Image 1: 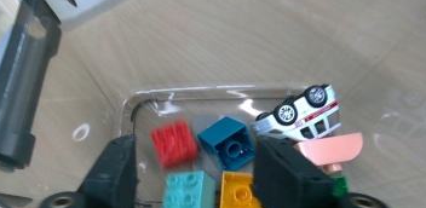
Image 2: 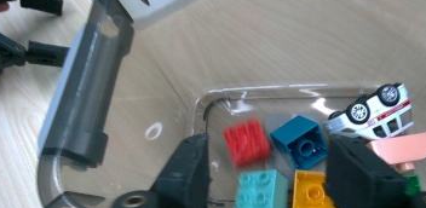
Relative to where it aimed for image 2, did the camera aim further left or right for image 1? right
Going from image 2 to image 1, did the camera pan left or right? right
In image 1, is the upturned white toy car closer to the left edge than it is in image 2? yes
